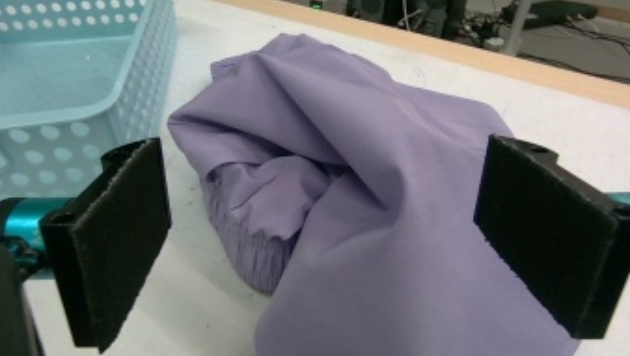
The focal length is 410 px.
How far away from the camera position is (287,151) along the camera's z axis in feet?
0.699

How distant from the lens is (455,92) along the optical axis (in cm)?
36.7

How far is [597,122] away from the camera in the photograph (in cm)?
33.9

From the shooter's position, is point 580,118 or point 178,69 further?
point 178,69

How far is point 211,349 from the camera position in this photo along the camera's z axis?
0.191 m

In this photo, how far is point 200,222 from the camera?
249 mm

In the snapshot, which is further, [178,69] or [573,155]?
[178,69]

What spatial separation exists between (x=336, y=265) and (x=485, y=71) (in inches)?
12.57

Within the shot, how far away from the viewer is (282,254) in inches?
7.24

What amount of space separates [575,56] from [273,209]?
2.057m

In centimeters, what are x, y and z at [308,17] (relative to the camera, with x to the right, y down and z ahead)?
(-0.9, -20.0, 50.8)

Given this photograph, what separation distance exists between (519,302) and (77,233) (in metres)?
0.161

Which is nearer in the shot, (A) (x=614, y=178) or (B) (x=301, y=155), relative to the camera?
(B) (x=301, y=155)

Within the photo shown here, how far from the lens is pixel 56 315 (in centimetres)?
20.0

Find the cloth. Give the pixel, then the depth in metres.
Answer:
[362,174], 0.166 metres

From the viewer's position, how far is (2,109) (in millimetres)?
333

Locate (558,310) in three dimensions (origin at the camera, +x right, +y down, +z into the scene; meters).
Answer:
(0.048, 0.026, 0.082)

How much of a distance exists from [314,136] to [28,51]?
391mm
